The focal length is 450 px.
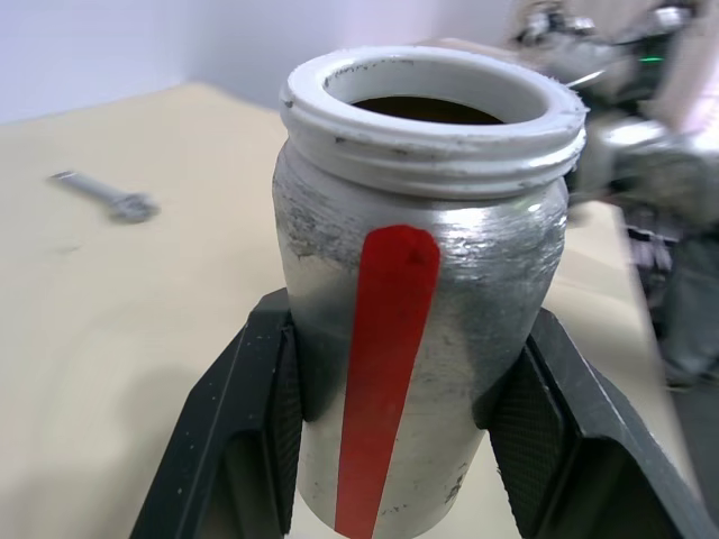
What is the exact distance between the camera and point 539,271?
61mm

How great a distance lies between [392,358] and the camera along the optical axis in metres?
0.063

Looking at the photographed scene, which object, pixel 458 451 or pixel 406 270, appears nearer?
pixel 406 270

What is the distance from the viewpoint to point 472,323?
6.0 centimetres

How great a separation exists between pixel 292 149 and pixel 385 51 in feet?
0.077

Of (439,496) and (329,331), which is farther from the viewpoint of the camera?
(439,496)

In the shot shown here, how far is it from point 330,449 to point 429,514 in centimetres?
3.0

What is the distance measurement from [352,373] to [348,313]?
1.1 centimetres

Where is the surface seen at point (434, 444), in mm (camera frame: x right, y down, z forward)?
(13, 30, 76)

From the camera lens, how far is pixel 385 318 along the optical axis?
0.060 meters

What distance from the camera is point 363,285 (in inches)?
2.30

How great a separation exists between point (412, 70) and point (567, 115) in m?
0.025

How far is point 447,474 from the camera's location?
3.40 inches

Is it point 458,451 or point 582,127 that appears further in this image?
point 458,451

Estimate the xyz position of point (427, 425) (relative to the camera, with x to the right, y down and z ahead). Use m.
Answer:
(0.011, 0.025, 0.072)

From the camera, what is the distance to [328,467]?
8.5 centimetres

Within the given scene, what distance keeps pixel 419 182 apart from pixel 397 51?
3.0 cm

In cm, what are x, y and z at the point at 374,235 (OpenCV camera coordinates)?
(0.2, -0.5, 5.6)

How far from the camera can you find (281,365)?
67mm

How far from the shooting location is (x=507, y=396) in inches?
2.98

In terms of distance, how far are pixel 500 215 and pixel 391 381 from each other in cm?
2.8
